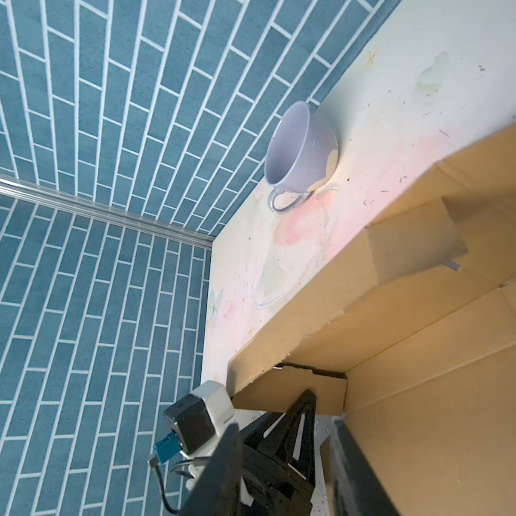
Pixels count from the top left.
Operator: Holding the gripper in place, does the lavender speckled mug have to shift left to align with it horizontally? Write 1 for yes and 0 for no.
Robot: 1
Operator: Which side of the jaws is the box @ column 493, row 423 on in the picture, left or right?
Robot: Right
Operator: what vertical direction in the picture gets the gripper away from the lavender speckled mug, down or up?
Robot: Down
